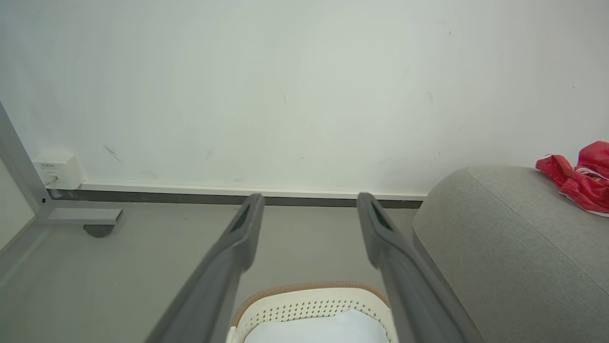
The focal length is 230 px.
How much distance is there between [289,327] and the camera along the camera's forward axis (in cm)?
46.1

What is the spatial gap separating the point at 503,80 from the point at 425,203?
18.38 inches

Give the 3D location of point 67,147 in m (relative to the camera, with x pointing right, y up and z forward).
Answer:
(-0.668, 0.093, 0.626)

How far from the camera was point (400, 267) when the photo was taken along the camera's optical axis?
0.226 feet

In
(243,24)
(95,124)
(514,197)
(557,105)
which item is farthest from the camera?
(557,105)

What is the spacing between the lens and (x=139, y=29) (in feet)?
1.66

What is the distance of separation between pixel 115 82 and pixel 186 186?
0.34m

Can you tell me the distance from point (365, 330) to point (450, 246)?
0.29 m

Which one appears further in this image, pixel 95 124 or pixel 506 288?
pixel 95 124

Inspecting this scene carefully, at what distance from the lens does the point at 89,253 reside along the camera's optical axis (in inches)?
23.01

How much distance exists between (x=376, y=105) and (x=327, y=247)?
46.0 cm

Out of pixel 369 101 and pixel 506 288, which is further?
pixel 369 101

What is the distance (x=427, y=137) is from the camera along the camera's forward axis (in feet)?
2.56

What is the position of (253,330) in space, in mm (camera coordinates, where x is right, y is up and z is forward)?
(-97, -288, 441)

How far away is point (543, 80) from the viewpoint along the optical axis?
2.333 feet

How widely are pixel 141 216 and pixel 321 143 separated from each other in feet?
2.01

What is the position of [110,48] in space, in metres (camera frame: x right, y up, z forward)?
(-0.449, 0.308, 0.516)

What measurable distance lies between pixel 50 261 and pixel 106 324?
255 millimetres

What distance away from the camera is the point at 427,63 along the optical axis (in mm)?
638

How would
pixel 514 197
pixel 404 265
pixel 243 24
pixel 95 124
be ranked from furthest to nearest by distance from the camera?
pixel 95 124 > pixel 243 24 > pixel 514 197 > pixel 404 265

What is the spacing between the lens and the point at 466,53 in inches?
25.01

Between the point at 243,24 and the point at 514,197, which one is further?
the point at 243,24

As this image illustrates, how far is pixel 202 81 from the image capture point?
58.6 centimetres
